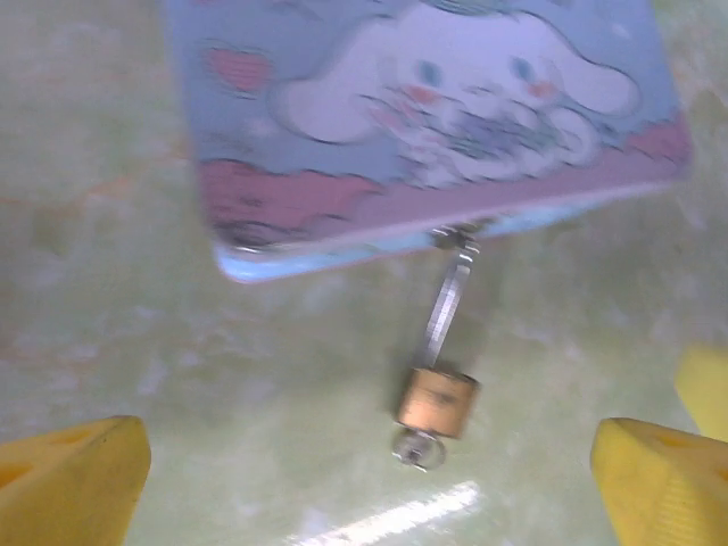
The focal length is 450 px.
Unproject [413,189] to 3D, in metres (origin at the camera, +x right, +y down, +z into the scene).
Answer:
(0.014, -0.024, 0.127)

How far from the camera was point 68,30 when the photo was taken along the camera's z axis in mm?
177

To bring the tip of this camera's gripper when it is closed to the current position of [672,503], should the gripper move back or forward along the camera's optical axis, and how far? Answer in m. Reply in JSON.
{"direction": "back", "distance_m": 0.024}

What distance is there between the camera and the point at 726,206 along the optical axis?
27.5cm

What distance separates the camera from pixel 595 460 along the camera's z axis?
0.309ft

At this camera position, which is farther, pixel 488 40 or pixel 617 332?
pixel 617 332

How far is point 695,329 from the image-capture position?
250 millimetres

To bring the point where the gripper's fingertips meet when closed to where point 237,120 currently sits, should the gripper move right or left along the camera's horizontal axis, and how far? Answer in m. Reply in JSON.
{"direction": "left", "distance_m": 0.034}

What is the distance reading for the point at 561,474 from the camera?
0.209 metres

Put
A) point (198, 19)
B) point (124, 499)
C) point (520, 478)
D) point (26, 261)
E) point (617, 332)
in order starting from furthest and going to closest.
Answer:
1. point (617, 332)
2. point (520, 478)
3. point (26, 261)
4. point (198, 19)
5. point (124, 499)

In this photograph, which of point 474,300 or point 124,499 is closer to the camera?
point 124,499

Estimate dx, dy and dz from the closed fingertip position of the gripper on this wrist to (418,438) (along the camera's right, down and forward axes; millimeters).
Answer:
(22, 42, 97)

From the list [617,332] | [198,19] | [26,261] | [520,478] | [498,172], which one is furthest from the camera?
[617,332]

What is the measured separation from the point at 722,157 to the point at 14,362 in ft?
1.269

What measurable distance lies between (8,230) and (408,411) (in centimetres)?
16.4

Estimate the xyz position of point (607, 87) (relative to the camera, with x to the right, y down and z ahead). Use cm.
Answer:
(8.6, -6.6, 15.7)

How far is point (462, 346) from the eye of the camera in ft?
0.673

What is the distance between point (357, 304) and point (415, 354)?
3.4 centimetres

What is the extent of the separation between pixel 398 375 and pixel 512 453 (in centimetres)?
6.6

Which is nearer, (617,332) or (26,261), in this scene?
(26,261)

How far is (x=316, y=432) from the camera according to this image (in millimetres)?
180

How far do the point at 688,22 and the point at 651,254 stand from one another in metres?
0.170

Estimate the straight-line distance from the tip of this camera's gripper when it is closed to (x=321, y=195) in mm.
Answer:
57

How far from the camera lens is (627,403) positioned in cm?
22.7

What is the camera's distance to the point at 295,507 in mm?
173

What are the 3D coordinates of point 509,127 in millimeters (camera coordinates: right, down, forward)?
(46, -46, 141)

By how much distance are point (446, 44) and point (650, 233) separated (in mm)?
184
